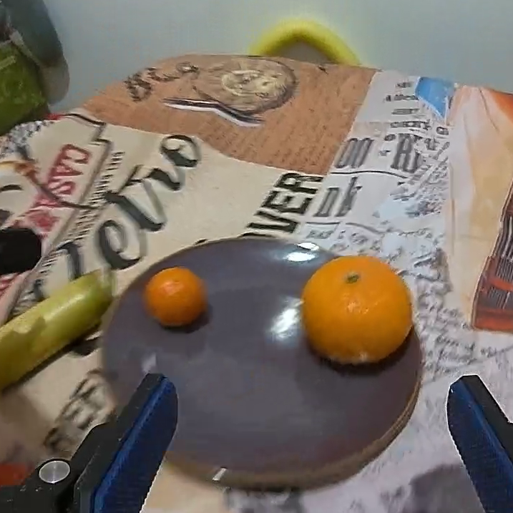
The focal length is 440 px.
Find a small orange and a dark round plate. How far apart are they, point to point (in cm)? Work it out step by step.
Small orange: at (356, 303), depth ≈ 24.3 cm
Dark round plate: at (269, 413), depth ≈ 23.7 cm
Gap in the image plane ≈ 7.8 cm
Depth gap = 24.3 - 23.7 = 0.6 cm
Total distance = √(gap in the image plane² + depth gap²) = √(7.8² + 0.6²) = 7.8 cm
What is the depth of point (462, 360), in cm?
26.5
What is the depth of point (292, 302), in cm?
29.9
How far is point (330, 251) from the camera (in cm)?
33.1
